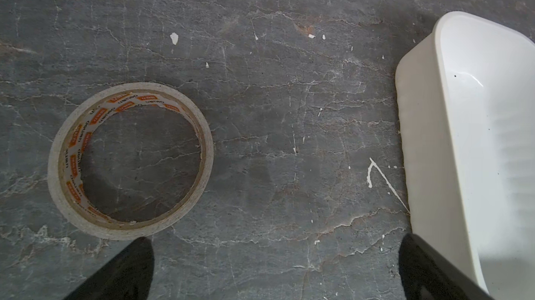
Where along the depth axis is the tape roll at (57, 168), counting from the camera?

5.7 in.

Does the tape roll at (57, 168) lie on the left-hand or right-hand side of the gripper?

Left.

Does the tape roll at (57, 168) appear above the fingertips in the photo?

Yes.

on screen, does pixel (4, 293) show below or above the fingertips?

Below.

